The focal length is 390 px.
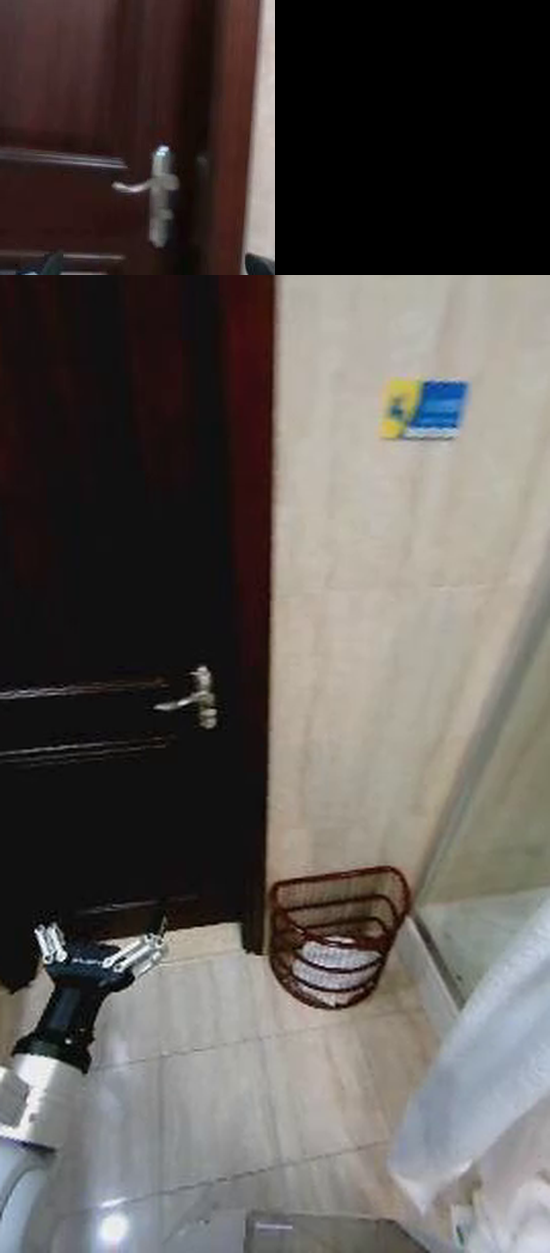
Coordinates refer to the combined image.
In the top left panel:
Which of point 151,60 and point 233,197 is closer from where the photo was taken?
point 233,197

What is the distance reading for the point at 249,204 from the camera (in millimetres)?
717

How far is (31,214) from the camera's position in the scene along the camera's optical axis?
70.4 cm

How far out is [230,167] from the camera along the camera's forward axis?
0.676 meters

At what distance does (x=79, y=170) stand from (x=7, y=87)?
16.9cm

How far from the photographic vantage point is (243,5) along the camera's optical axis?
26.78 inches

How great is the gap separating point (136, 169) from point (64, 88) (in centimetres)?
17.9

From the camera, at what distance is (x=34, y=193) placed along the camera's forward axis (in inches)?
27.72

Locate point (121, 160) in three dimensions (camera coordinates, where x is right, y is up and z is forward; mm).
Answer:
(-31, -31, 746)

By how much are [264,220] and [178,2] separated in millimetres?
353

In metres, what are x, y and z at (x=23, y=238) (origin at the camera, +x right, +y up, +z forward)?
(-0.205, -0.135, 0.702)

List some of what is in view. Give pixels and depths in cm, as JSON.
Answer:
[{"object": "metal handle", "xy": [158, 190], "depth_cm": 74.4}]

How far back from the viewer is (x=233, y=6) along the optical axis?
2.228ft

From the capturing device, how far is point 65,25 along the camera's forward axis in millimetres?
715

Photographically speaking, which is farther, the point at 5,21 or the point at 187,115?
the point at 187,115

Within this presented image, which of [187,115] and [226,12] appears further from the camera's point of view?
[187,115]

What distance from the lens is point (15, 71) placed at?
695 millimetres

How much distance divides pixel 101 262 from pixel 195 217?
18.9 centimetres
